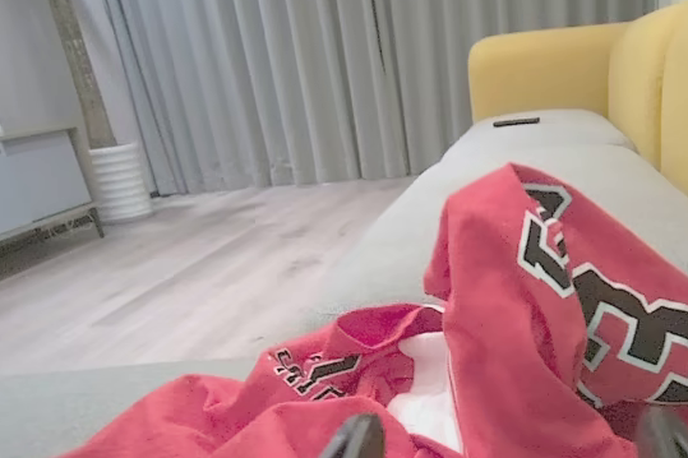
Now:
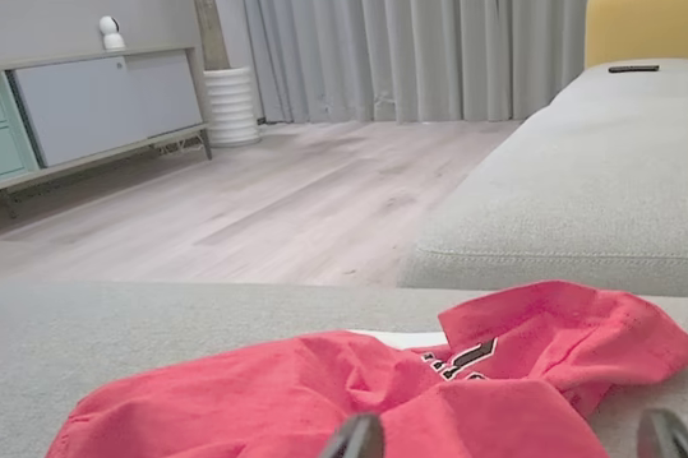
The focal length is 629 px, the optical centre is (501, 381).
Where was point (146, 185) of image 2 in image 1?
[34, 270]
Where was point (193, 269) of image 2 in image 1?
[91, 352]
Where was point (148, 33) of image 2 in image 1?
[27, 117]
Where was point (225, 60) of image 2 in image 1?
[110, 137]
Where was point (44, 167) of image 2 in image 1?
out of view
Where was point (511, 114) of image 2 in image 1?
[408, 170]
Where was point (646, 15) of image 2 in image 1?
[524, 71]
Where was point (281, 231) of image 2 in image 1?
[182, 304]
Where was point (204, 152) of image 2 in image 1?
[96, 230]
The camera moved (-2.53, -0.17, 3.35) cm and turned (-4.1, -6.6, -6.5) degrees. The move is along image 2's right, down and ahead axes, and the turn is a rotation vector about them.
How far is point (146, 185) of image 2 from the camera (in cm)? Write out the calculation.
Same point in image 1: (34, 270)
Lens distortion: too large to triangulate
Estimated depth ≈ 260.5 cm
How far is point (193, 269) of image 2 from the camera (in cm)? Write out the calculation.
Same point in image 1: (91, 352)
Lens distortion: small
Without the rotation = (91, 352) rotated by (4.1, 6.6, 6.5) degrees = (192, 270)
Shift in x = 192 − 193 = -1 px, too small to triangulate
Estimated depth ≈ 166.7 cm
